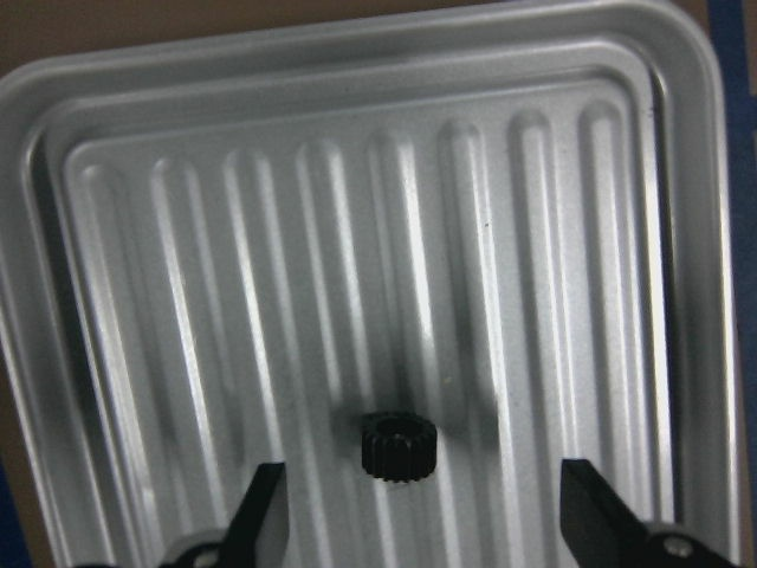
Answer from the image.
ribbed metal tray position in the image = column 354, row 59
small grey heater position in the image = Small grey heater not visible
